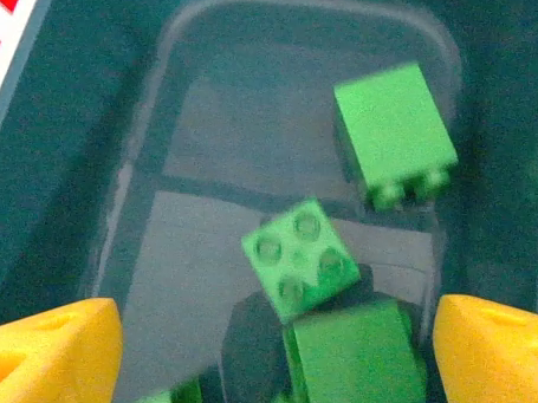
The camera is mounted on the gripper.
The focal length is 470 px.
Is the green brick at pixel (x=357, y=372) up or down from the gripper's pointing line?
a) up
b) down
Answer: b
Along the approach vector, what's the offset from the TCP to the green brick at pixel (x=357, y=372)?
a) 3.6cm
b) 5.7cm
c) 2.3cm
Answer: a
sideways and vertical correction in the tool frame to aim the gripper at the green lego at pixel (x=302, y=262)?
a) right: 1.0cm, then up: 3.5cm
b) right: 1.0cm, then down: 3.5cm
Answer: b
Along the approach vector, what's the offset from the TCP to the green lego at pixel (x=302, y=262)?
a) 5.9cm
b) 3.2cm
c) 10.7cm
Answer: a
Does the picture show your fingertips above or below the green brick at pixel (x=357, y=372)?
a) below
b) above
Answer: b
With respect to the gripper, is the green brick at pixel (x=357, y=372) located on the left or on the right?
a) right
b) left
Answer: a
